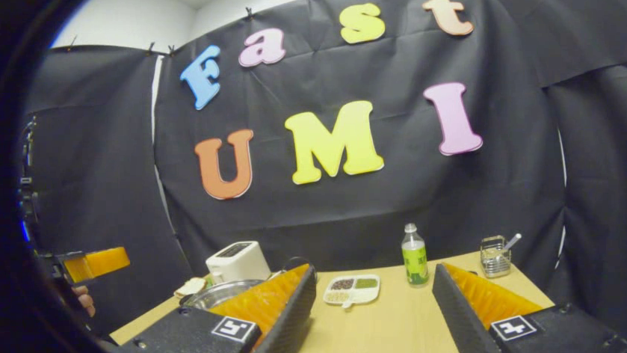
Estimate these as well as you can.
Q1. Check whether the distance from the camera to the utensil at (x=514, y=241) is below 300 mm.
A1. no

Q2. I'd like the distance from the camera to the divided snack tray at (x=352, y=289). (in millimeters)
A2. 622 mm

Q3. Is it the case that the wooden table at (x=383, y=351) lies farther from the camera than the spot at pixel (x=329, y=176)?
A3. no

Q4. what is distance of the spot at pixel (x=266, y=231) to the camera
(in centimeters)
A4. 97.3 cm

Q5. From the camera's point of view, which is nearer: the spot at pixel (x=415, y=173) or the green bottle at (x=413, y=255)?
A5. the green bottle at (x=413, y=255)

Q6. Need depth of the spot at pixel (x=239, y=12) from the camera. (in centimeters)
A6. 112.7 cm

